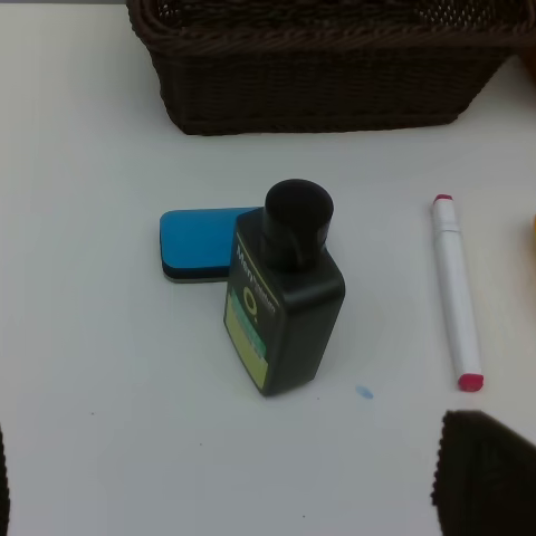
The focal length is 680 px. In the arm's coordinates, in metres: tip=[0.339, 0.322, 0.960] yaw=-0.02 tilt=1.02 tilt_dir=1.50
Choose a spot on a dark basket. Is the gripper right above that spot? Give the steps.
Dark basket: at (329, 68)
Going straight down, the gripper lands: below the picture
Error right in the picture ≈ 0.103 m
Error up in the picture ≈ 0.336 m
Picture right, in the arm's axes = (cos(yaw), sin(yaw)) = (cos(-0.02), sin(-0.02)) = (1.000, -0.020)
Picture up, in the arm's axes = (-sin(yaw), cos(yaw)) = (0.020, 1.000)
Move = error right × picture right + error up × picture up = 0.103 × (1.000, -0.020) + 0.336 × (0.020, 1.000) = (0.110, 0.334) m
Target = tip + move = (0.339, 0.322) + (0.110, 0.334) = (0.449, 0.656) m
Distance to move = √(0.110² + 0.334²) = 0.352 m
Lined up (within 0.02 m)? 0.352 ≥ 0.02, so no
